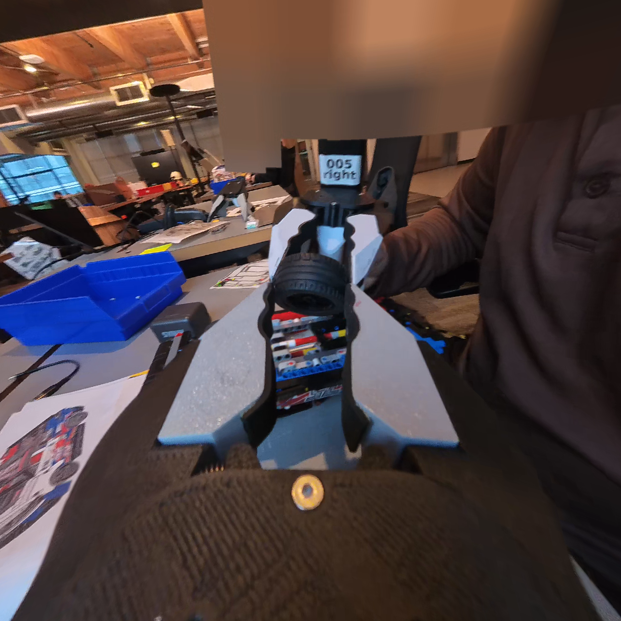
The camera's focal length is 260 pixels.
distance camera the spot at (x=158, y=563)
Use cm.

Around 4.1 centimetres.

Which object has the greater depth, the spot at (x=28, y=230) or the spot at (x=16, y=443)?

That's the spot at (x=28, y=230).

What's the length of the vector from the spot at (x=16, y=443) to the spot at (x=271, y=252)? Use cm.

Roughly 39.3 centimetres in a straight line.

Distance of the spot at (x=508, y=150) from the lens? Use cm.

25.0 centimetres from the camera.

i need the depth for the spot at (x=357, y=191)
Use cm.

Its depth is about 26.6 centimetres.

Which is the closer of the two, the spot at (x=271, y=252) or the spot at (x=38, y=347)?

Closer: the spot at (x=271, y=252)

